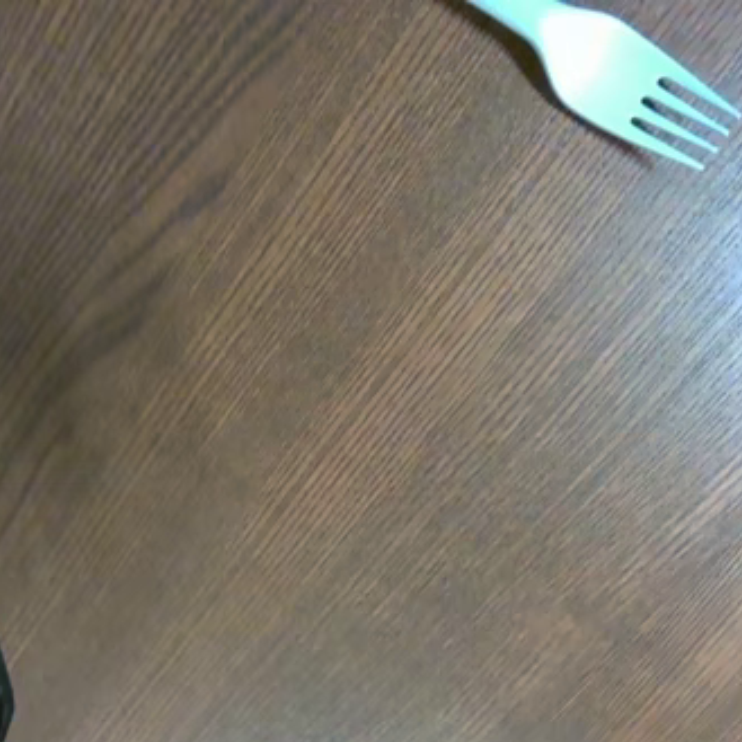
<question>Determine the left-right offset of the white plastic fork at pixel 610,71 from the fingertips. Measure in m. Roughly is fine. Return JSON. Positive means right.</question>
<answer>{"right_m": 0.07}</answer>
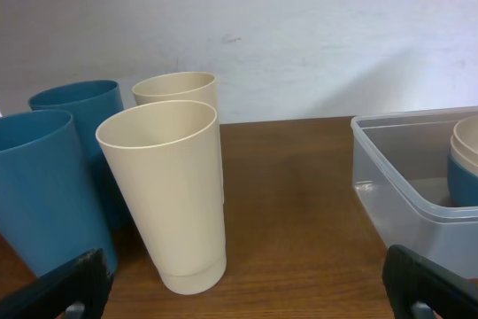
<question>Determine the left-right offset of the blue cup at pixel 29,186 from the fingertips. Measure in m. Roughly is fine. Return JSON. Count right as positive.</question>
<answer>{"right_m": -0.16}</answer>
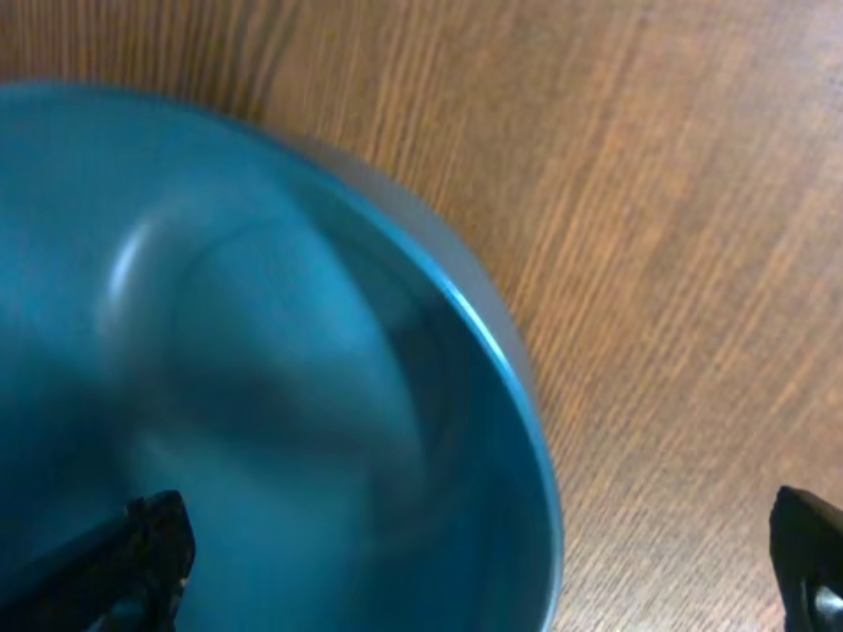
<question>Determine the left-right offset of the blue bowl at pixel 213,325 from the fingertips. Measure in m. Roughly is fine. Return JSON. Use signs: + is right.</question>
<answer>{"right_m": -0.08}</answer>
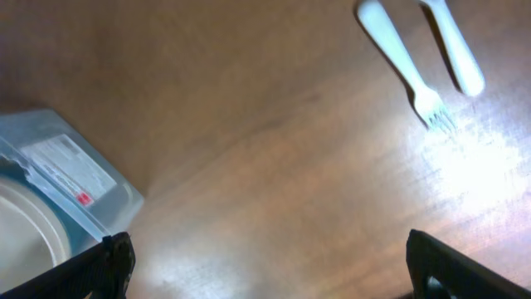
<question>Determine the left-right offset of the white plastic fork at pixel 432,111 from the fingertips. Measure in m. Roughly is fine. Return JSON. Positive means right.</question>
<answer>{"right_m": 0.18}</answer>
